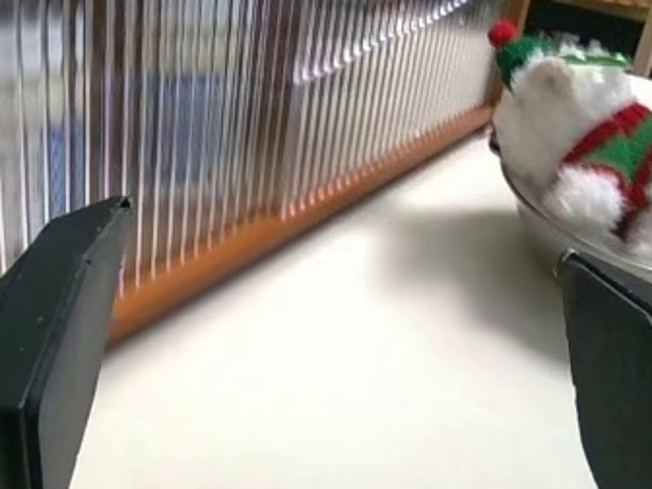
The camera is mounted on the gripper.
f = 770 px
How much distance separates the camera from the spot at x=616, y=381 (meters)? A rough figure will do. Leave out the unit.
0.09
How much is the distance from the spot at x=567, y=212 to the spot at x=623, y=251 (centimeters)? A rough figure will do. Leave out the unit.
3
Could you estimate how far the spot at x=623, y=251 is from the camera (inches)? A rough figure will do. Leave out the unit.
13
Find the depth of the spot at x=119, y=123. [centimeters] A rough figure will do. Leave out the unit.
25
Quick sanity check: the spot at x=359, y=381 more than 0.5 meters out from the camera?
No
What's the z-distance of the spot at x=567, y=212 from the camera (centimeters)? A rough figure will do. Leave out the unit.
34
